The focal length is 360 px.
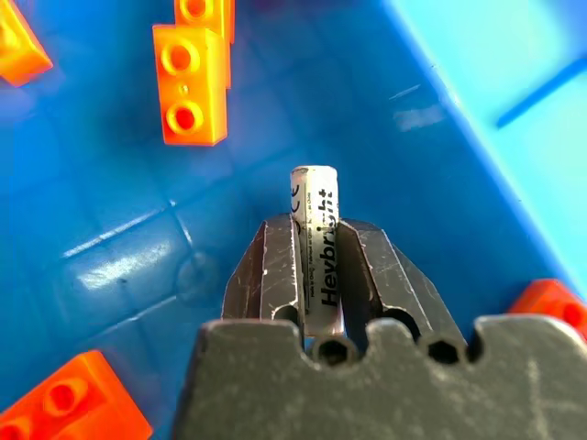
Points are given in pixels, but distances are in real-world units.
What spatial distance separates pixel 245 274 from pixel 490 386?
4.6cm

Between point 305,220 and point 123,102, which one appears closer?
point 305,220

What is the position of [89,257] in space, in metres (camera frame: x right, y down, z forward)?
(-0.065, 0.012, 0.116)

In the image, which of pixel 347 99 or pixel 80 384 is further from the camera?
pixel 347 99

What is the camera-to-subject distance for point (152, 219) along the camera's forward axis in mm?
120

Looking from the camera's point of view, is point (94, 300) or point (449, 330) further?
point (94, 300)

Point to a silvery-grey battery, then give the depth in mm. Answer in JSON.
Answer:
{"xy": [318, 234], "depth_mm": 100}

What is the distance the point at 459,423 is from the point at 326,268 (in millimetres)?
58

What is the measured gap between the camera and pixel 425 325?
0.062 metres

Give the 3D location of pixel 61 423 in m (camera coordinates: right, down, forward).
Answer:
(-0.059, 0.053, 0.092)

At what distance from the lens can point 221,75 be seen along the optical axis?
0.392 ft

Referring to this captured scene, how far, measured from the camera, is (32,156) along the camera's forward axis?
0.400 ft

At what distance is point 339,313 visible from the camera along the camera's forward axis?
0.319ft

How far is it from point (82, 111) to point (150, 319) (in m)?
0.076

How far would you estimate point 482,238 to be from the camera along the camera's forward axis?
116mm

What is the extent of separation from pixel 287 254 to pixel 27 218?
0.095 m

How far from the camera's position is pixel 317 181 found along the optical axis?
104 millimetres

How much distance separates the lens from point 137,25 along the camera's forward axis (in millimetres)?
133
